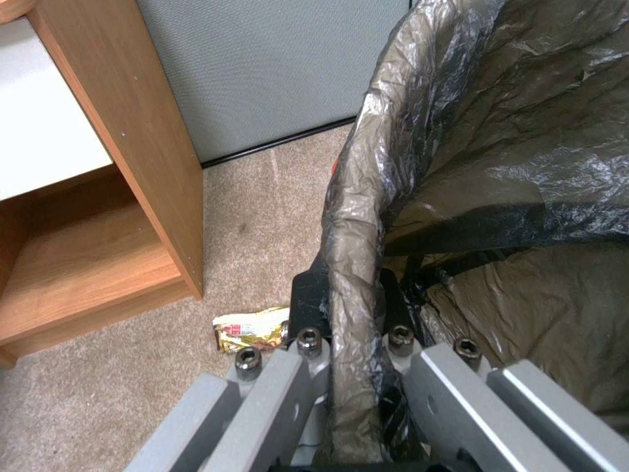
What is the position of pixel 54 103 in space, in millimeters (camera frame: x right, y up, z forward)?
(-322, 126, 393)

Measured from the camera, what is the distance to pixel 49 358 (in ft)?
2.180

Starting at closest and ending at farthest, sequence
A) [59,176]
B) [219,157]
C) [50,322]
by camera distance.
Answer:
[59,176] → [50,322] → [219,157]

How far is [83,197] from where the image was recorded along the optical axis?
78.5cm

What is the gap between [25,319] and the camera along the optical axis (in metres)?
0.634

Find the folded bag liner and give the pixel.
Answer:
[354, 261]

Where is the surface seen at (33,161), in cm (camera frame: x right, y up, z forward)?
(-38.4, 7.9, 43.4)

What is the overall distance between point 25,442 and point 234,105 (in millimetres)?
663

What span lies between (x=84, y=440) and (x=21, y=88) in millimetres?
459

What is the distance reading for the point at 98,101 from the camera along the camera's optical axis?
0.418m

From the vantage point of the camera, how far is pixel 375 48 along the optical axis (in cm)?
77.1

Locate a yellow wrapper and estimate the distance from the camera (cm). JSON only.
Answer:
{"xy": [252, 330], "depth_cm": 61.1}

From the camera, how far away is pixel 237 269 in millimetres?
710

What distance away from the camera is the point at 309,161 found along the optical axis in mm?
848

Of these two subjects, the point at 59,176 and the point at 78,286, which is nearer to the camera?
the point at 59,176

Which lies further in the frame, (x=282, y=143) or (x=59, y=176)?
(x=282, y=143)

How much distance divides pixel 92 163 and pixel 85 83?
0.313ft

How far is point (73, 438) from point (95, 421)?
0.133 feet

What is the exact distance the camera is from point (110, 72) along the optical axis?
461mm
